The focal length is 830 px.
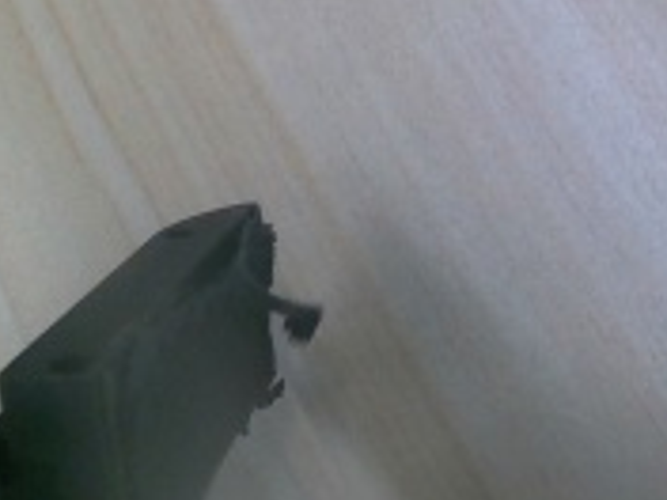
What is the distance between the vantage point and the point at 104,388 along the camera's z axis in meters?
0.07

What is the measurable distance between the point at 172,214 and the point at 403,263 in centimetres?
3.5

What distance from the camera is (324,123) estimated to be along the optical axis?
0.397 ft

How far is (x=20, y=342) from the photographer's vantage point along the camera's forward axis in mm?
126

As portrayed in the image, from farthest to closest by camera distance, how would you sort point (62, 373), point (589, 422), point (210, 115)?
1. point (210, 115)
2. point (589, 422)
3. point (62, 373)

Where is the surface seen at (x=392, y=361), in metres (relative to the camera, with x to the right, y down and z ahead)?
(0.008, 0.015, 0.110)

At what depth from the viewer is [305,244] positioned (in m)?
0.12

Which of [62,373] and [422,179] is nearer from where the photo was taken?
[62,373]

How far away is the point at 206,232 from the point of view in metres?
0.09

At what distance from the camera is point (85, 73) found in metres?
0.14

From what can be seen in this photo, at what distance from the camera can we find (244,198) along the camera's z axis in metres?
0.12

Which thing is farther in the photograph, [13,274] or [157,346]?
[13,274]

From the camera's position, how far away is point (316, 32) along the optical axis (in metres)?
0.12

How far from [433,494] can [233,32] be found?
74mm

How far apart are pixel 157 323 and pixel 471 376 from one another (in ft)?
0.15

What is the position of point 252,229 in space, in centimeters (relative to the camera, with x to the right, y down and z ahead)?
(-0.8, -0.2, 9.2)

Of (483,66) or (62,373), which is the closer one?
(62,373)

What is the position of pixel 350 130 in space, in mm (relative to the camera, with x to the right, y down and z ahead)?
(3, -17, 119)

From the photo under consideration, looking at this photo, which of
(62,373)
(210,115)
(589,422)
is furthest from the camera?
(210,115)

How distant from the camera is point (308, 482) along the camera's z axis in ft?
0.36

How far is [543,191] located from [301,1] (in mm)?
48

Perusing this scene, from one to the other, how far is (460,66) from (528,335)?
40 millimetres
